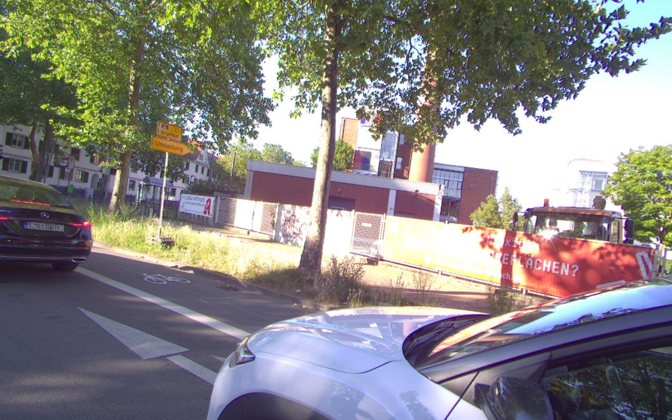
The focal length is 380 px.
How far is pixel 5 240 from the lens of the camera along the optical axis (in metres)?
5.33

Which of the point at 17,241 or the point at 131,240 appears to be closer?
the point at 17,241

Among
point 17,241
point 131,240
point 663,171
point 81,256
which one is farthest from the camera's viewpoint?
point 663,171

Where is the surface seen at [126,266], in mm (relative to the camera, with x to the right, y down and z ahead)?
(-4421, 1158, 8174)

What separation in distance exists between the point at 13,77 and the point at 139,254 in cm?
2682

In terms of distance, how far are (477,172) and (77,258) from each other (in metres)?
62.5

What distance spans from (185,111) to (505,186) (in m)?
46.8

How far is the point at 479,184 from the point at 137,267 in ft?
199

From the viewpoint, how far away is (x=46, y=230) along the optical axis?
5.72 meters

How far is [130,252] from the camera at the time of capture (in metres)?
10.0

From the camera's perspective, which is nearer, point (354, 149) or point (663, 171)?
point (663, 171)

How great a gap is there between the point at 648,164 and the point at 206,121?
26870 mm

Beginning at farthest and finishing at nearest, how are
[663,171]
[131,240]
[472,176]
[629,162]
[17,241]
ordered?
[472,176]
[629,162]
[663,171]
[131,240]
[17,241]

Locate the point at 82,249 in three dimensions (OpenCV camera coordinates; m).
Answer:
(-3.99, 0.60, 6.12)

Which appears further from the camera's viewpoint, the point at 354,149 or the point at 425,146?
the point at 354,149

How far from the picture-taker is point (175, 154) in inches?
443

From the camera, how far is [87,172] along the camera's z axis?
5798 cm

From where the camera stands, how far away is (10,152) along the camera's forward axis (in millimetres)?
48046

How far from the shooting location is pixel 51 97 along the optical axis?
1191 inches

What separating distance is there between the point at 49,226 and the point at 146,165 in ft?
191

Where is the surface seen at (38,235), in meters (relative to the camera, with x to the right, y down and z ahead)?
(-4.32, 0.36, 5.65)

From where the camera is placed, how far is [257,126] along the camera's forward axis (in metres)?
18.4

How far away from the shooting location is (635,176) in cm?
2480
